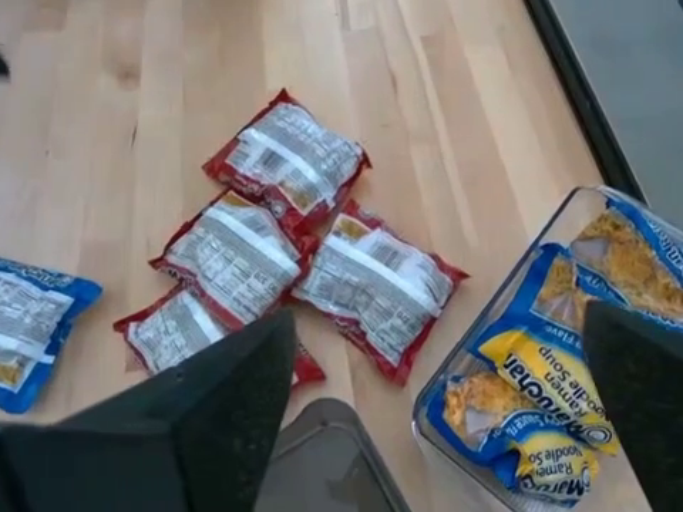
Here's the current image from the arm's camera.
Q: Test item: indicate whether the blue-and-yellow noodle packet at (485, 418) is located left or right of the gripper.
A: right
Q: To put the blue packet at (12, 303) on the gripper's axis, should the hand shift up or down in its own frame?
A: down
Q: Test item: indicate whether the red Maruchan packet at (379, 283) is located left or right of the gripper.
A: left
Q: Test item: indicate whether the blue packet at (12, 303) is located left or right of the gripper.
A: left
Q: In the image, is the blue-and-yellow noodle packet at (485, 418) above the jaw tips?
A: no
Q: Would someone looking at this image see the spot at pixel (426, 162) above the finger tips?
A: yes
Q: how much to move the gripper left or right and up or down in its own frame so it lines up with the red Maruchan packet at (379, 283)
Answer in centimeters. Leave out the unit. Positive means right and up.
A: -2.2, -10.0
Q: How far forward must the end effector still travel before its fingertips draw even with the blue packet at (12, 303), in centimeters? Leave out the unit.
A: 24.6
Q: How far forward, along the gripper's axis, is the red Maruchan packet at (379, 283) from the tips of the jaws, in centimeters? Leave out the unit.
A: 25.2
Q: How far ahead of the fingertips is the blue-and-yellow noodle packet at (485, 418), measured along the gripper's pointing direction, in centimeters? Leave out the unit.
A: 15.7
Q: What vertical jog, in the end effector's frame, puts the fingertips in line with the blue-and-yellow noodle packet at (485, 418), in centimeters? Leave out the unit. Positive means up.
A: -15.7
